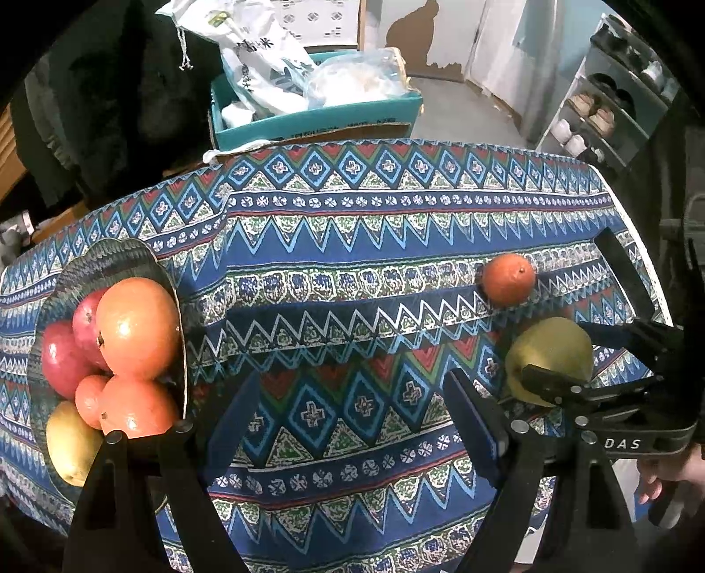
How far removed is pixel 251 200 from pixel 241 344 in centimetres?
11.8

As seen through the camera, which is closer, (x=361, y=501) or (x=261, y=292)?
(x=361, y=501)

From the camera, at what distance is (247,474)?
0.127 metres

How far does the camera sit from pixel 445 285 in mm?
213

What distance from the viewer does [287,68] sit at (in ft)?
1.019

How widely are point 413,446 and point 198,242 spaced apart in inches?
9.32

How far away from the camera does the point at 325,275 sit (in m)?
0.194

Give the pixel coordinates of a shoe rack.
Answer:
(617, 102)

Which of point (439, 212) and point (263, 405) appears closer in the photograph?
point (263, 405)

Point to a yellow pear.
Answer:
[70,441]

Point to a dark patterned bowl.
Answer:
(110, 260)

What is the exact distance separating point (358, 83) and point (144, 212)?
39.0 centimetres

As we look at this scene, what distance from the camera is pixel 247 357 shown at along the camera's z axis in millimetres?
155

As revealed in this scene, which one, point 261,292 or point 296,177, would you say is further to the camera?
point 296,177

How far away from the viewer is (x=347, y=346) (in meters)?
0.176

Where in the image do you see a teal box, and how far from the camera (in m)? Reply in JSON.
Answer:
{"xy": [317, 119], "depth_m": 0.340}

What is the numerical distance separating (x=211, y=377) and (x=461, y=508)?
0.199m

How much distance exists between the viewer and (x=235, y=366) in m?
0.152

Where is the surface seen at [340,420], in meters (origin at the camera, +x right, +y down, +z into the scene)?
(-0.006, 0.075, 0.153)

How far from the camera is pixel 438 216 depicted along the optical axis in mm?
241

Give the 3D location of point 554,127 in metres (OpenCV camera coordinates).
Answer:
(0.810, -0.677, 0.681)
